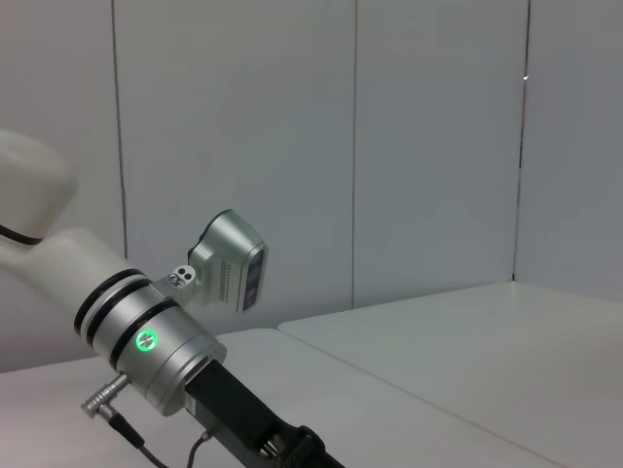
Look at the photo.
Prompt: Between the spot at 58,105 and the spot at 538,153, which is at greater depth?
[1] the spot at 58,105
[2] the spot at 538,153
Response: [2] the spot at 538,153

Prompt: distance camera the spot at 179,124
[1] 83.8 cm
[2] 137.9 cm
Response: [1] 83.8 cm

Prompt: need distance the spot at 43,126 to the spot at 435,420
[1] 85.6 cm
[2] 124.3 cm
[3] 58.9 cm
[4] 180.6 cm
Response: [3] 58.9 cm

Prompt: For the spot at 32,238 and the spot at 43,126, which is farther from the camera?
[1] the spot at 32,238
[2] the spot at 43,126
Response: [2] the spot at 43,126

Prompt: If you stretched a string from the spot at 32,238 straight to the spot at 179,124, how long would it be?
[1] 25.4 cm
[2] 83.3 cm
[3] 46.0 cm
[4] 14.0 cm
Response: [3] 46.0 cm

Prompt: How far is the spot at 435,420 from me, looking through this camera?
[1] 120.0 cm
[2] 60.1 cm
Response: [2] 60.1 cm

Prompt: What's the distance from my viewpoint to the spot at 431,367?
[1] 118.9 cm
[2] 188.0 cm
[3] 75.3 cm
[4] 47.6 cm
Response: [3] 75.3 cm

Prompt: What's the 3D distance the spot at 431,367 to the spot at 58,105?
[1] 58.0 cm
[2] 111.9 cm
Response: [1] 58.0 cm

